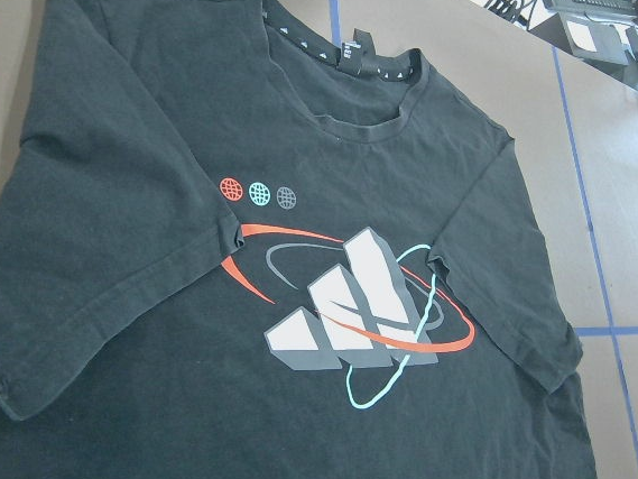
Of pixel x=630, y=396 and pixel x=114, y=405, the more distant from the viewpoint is pixel x=630, y=396.
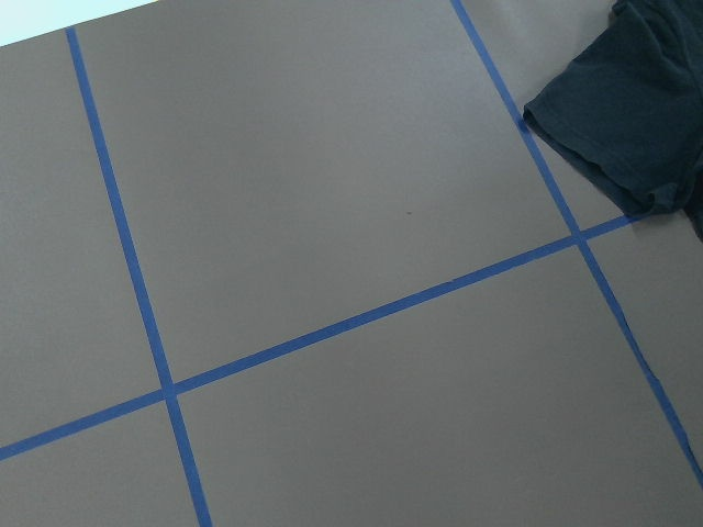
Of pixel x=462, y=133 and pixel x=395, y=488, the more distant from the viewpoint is pixel x=462, y=133.
